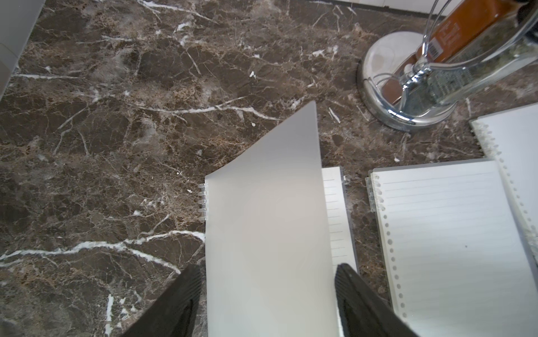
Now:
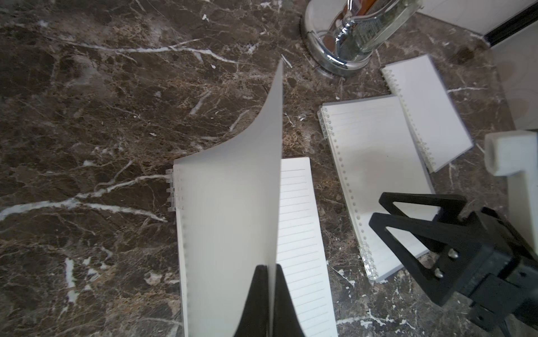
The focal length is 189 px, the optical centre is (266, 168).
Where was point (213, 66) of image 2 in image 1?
[253, 124]
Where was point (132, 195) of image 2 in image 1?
[164, 247]
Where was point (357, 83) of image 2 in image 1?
[428, 141]
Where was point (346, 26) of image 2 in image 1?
[418, 73]
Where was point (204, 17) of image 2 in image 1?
[252, 74]
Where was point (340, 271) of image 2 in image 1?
out of view
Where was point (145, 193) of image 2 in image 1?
[174, 247]
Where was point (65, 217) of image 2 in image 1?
[114, 258]
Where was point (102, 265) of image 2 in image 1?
[132, 308]
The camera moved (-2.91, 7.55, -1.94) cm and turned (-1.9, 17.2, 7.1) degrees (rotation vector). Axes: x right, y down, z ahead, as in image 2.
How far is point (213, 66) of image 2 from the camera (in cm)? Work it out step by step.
Same point in image 1: (253, 124)
Lens distortion: small, but non-square pixels can throw off triangulation
Depth by eye ≈ 26.7 cm
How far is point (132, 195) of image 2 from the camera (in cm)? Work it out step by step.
Same point in image 1: (164, 247)
Lens distortion: small
Corrected for the turn = (164, 247) rotated by (1.9, -17.2, -7.1) degrees = (91, 276)
Disparity in y = 276 - 195 = 81 px
Pixels from centre = 276 - 168 = 108 px
Depth = (focal length × move down - pixels from centre × move ahead) / disparity = (189 × 7.55 - 108 × (-1.94)) / 81 = (1426.95 - (-209.52)) / 81 = 1636.47 / 81 = 20.2 cm
